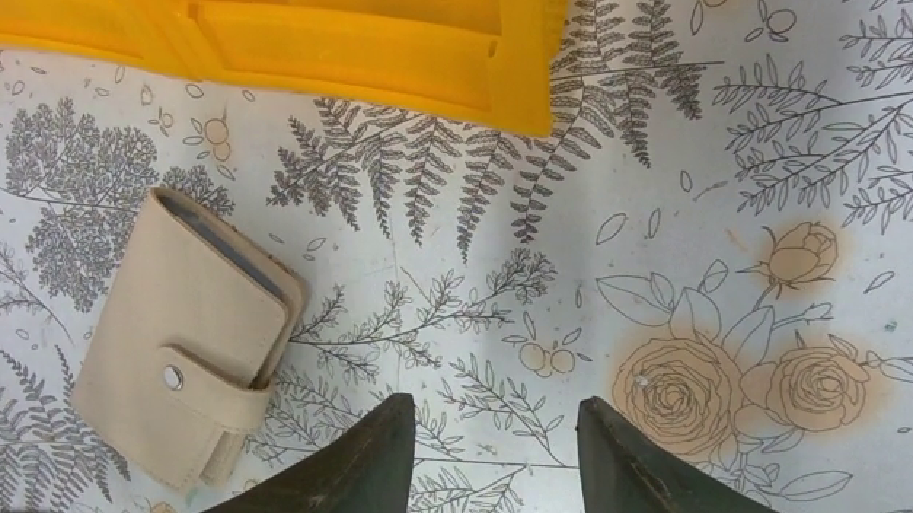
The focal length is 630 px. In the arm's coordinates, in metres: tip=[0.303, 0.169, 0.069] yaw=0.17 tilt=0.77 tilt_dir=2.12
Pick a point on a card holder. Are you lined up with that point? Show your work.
Card holder: at (203, 308)
Where the gripper would land if lowered vertically: (563, 357)
Gap right in the image ≈ -0.136 m
Gap up in the image ≈ 0.014 m
Image right, in the arm's axes = (cos(yaw), sin(yaw)) = (cos(0.17), sin(0.17)) = (0.986, 0.169)
Image up, in the arm's axes = (-sin(yaw), cos(yaw)) = (-0.169, 0.986)
Move = gap right * image right + gap up * image up = -0.136 * (0.986, 0.169) + 0.014 * (-0.169, 0.986) = (-0.136, -0.009) m
Target = tip + move = (0.303, 0.169) + (-0.136, -0.009) = (0.167, 0.160) m
Distance to move = sqrt((-0.136)^2 + (-0.009)^2) = 0.136 m
Lined up (within 0.02 m)? 0.136 >= 0.02, so no
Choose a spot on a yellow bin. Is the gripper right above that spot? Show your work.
Yellow bin: at (439, 45)
Where the gripper would land if lowered vertically: (563, 357)
Gap right in the image ≈ -0.024 m
Gap up in the image ≈ 0.090 m
Image right, in the arm's axes = (cos(yaw), sin(yaw)) = (cos(0.17), sin(0.17)) = (0.986, 0.169)
Image up, in the arm's axes = (-sin(yaw), cos(yaw)) = (-0.169, 0.986)
Move = gap right * image right + gap up * image up = -0.024 * (0.986, 0.169) + 0.090 * (-0.169, 0.986) = (-0.039, 0.085) m
Target = tip + move = (0.303, 0.169) + (-0.039, 0.085) = (0.264, 0.254) m
Distance to move = sqrt((-0.039)^2 + 0.085^2) = 0.094 m
Lined up (within 0.02 m)? 0.094 >= 0.02, so no
